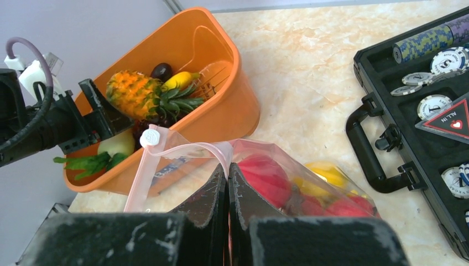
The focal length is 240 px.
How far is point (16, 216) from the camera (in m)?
0.614
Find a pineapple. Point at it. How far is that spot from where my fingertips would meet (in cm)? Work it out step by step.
Where the fingertips would meet: at (228, 167), depth: about 14.9 cm
Pineapple: at (135, 95), depth: about 44.7 cm
Ahead = object depth - fingertip depth = 44.7 - 14.9 = 29.8 cm
Right of the fingertips: about -18.1 cm
Down from the fingertips: about -9.3 cm
Total distance = sqrt(ahead^2 + right^2 + down^2) = sqrt(29.8^2 + (-18.1)^2 + (-9.3)^2) = 36.1 cm
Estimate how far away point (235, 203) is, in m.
0.087
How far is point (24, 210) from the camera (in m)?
0.624
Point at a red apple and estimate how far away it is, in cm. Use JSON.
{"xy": [266, 177], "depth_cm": 25.0}
